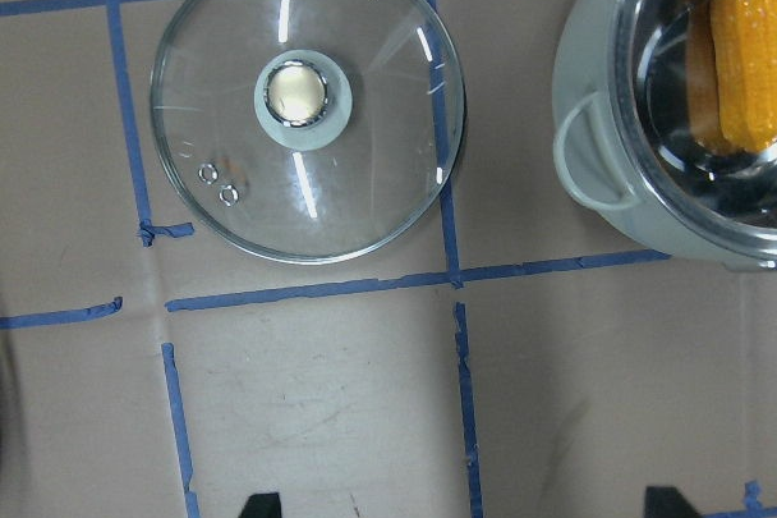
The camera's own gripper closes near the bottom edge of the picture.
sideways move to the pale round knob	Left 90 mm
forward distance from the jaw tips along the gripper's axis to the pale round knob	258 mm
Aim at the pale round knob image vertical direction	Up
